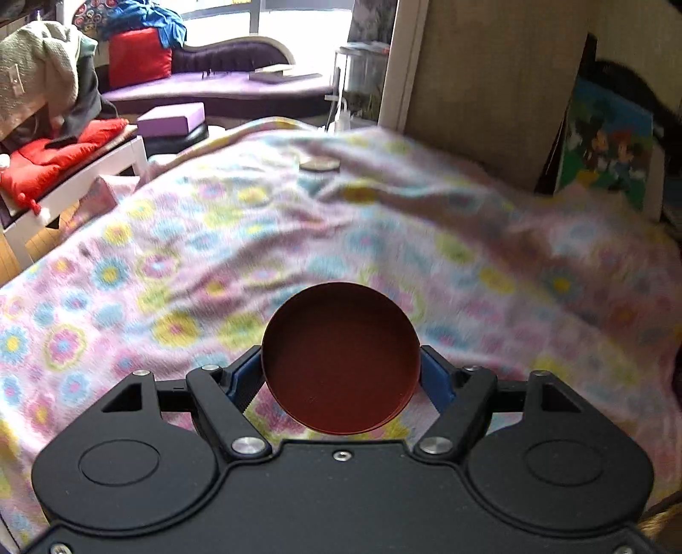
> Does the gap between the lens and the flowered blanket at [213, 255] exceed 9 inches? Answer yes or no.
yes
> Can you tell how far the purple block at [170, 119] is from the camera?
~33.1 inches
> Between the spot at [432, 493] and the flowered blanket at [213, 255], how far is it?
~15.2 inches
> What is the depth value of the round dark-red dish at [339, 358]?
~5.7 inches
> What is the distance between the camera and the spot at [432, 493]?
~1.9 inches
